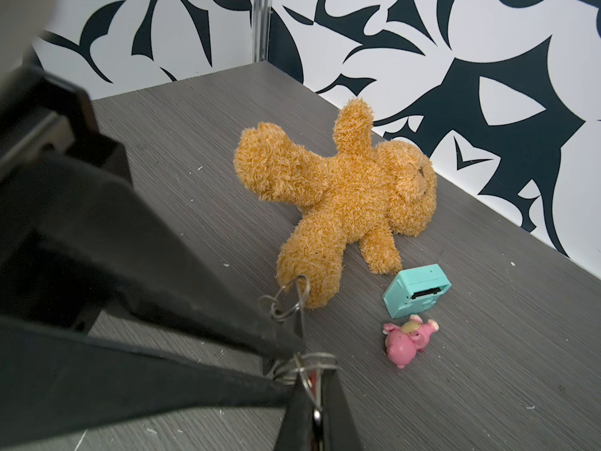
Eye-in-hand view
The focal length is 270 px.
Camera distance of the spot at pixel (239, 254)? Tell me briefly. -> Looks like 0.361 meters.
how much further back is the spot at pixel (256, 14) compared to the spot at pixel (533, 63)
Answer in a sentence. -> That's about 0.292 meters.
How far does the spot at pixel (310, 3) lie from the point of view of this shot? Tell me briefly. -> Approximately 0.632 meters.
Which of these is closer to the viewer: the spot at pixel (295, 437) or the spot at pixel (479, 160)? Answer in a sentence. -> The spot at pixel (295, 437) sits closer.
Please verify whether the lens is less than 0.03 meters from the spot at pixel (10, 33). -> no
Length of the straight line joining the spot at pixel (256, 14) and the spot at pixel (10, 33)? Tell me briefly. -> Straight line: 0.798 meters.
